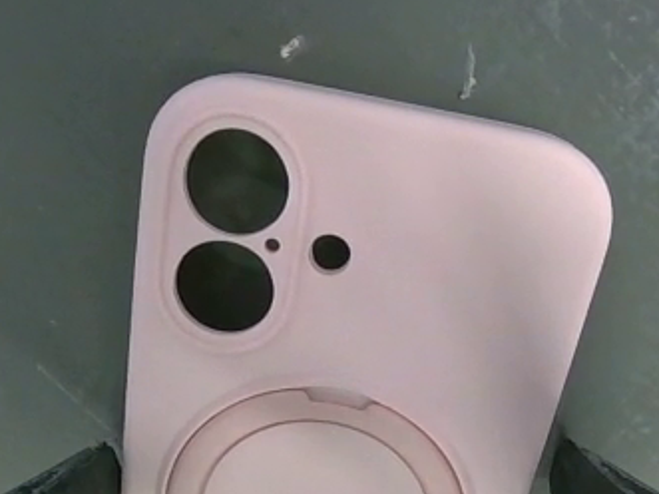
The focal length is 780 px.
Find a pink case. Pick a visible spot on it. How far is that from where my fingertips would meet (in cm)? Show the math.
Where the fingertips would meet: pixel (336, 463), depth ≈ 14.9 cm
Pink case: pixel (331, 461), depth ≈ 14.2 cm
Ahead = object depth − fingertip depth = 14.2 − 14.9 = -0.7 cm
Right of the fingertips ≈ -0.1 cm
Down from the fingertips ≈ -0.1 cm
Straight-line distance = √(ahead² + right² + down²) = √((-0.7)² + (-0.1)² + (-0.1)²) = 0.7 cm
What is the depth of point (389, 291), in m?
0.129
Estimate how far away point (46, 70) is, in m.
0.128
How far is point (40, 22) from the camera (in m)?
0.125
